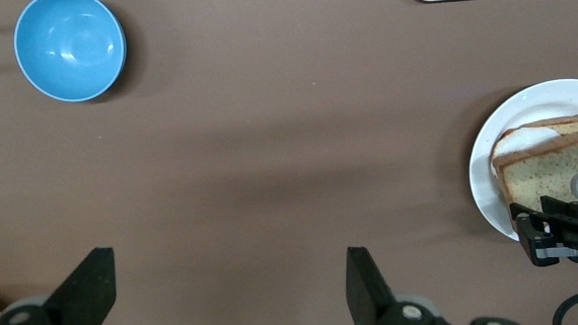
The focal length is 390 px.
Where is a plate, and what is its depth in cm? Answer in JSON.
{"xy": [552, 98], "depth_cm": 49.4}
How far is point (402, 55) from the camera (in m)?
0.512
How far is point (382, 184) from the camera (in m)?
0.541
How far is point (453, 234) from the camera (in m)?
0.549
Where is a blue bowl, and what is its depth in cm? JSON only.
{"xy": [69, 39], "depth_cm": 51.0}
